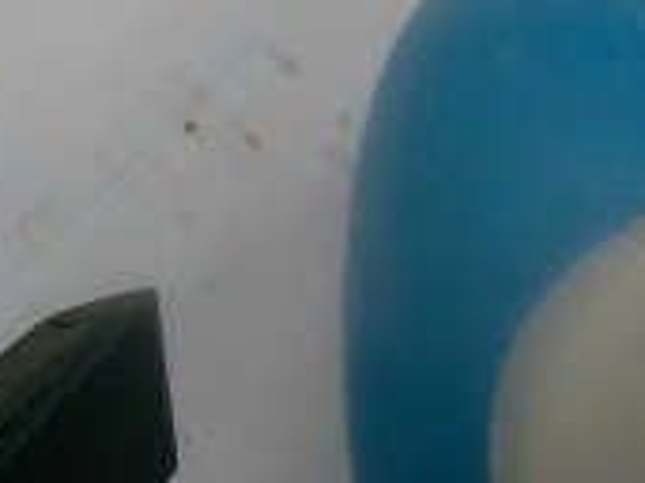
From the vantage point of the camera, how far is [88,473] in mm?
84

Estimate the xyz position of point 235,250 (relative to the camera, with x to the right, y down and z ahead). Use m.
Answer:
(-0.023, 0.003, 0.231)

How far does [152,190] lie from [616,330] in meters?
0.202

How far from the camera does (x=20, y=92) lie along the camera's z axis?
0.781 feet

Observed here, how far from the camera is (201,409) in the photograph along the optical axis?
0.750 feet

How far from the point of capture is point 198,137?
234 millimetres

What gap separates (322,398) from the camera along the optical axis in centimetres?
22.7

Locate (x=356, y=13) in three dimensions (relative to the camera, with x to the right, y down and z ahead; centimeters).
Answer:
(1.0, -6.4, 23.4)

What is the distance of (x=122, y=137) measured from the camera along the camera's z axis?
235 millimetres

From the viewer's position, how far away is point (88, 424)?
0.084m

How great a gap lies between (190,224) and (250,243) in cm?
1.7

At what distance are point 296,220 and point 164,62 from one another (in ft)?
0.186

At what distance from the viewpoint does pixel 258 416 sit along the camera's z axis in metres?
0.228

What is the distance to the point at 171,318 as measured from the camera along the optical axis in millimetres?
231

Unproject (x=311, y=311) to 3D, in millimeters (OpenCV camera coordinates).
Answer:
(-2, 19, 229)
